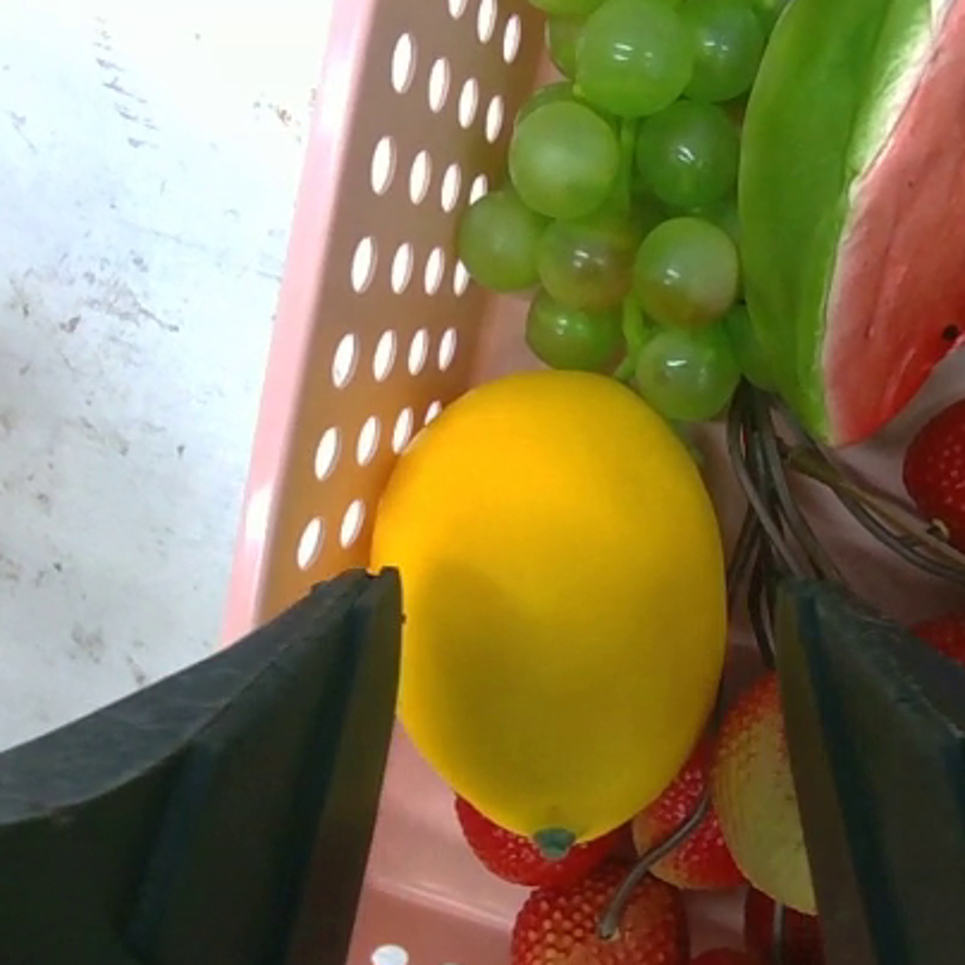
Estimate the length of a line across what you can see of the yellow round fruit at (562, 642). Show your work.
Physical span ≈ 7.8 cm
Endpoints: (514, 375), (598, 835)
Span in the image = √((598 − 514)² + (835 − 375)²) = 468 px
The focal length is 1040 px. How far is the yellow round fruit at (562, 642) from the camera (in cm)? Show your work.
Depth = focal length × physical span / span in the image = 1040 × 7.8 / 468 = 17.3 cm
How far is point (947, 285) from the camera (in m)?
0.165
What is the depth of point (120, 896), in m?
0.065
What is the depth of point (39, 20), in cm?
22.8
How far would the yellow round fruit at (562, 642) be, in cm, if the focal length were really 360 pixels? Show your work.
Depth = focal length × physical span / span in the image = 360 × 7.8 / 468 = 6.0 cm
